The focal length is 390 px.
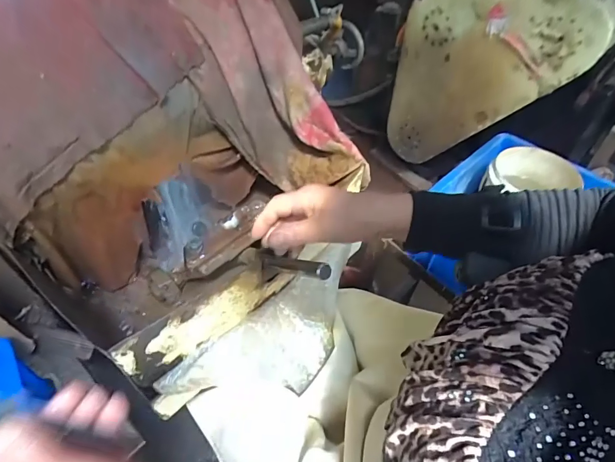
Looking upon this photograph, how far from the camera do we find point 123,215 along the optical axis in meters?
0.607

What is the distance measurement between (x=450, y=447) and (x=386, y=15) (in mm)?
2366

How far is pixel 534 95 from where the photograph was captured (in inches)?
50.49

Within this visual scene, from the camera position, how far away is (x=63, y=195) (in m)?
0.514

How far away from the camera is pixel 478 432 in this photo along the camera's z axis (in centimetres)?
19.2

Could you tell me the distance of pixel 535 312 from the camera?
0.782ft

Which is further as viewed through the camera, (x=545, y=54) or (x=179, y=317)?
(x=545, y=54)

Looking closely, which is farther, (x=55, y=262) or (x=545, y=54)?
(x=545, y=54)

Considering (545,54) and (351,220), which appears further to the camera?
(545,54)

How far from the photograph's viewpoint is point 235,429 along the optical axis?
21.90 inches

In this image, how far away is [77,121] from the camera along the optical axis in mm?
501

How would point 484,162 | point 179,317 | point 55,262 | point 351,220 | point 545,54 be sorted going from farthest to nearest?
point 545,54, point 484,162, point 55,262, point 179,317, point 351,220

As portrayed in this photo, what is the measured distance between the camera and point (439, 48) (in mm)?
1484

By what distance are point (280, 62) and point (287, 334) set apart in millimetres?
414

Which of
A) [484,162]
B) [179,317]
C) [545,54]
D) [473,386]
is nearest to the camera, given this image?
[473,386]

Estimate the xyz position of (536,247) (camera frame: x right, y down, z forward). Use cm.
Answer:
(21.5, 1.5, 37.0)

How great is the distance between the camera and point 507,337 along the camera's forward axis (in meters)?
0.227

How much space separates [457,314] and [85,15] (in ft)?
1.799

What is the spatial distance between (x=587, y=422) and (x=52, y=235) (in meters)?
0.611

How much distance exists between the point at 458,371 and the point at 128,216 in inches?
21.49

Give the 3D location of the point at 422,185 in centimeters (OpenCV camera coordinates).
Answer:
(59.1, -23.4, 202.2)

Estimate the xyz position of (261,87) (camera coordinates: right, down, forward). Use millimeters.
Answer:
(-77, -241, 662)

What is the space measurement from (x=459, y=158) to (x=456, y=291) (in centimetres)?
116.3
